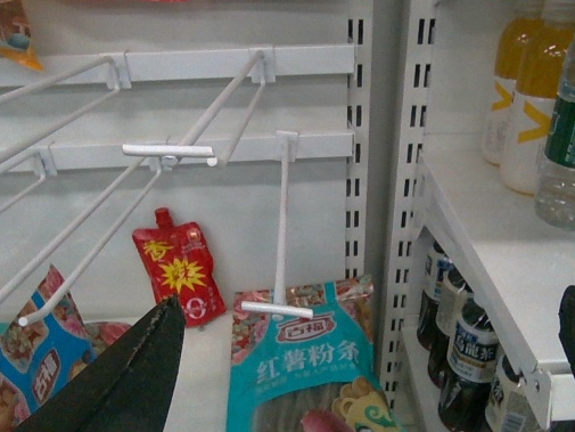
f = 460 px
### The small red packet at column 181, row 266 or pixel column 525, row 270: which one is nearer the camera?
pixel column 525, row 270

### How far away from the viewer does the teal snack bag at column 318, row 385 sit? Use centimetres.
50.2

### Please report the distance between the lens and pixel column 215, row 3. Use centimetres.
47.4

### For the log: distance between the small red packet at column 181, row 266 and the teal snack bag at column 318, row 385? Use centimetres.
24.8

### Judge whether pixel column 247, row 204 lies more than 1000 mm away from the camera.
No.

